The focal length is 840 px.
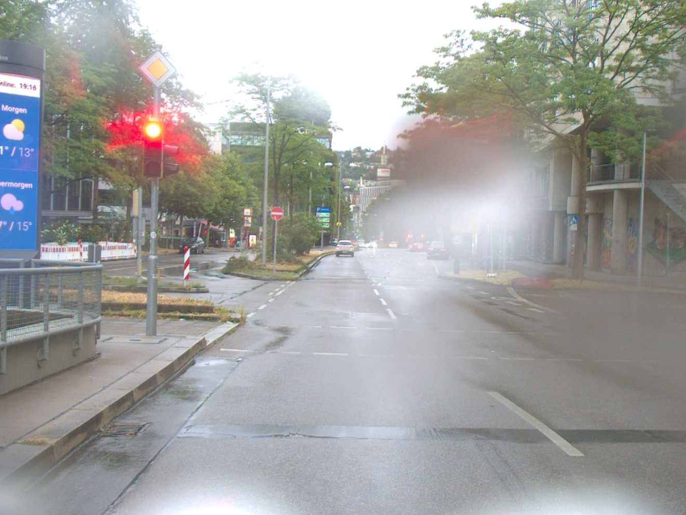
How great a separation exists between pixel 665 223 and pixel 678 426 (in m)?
39.3

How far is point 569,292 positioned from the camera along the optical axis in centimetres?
3144

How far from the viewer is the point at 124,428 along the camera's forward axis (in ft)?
23.9

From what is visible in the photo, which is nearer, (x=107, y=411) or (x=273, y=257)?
(x=107, y=411)

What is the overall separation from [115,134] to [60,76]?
10.6 m

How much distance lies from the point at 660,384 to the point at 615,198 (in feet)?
124

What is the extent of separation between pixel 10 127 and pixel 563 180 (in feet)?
179

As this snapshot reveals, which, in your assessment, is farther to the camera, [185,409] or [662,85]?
[662,85]

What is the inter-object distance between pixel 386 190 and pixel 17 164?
26.5 meters

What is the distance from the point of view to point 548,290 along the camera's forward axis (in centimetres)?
3308

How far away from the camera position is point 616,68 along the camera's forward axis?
123ft

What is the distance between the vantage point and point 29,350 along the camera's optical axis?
8142 mm

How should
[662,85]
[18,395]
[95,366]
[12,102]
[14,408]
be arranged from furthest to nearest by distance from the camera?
1. [662,85]
2. [12,102]
3. [95,366]
4. [18,395]
5. [14,408]

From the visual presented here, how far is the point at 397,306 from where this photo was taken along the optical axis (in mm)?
22641

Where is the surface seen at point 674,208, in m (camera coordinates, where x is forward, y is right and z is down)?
(41.83, 16.65, -2.32)

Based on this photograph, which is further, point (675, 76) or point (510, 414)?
point (675, 76)

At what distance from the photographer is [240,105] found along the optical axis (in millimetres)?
48644

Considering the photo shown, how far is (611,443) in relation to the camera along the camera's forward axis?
22.4 ft

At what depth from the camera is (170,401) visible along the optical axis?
8641mm

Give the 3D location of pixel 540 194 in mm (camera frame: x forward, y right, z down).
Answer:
(67588, 16006, -4832)

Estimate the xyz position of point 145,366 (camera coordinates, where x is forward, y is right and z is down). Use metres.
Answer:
(9.88, -2.30, 1.21)

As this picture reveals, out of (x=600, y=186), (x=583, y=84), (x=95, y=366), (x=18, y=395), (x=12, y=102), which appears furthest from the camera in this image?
(x=600, y=186)

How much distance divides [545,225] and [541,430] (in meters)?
68.0
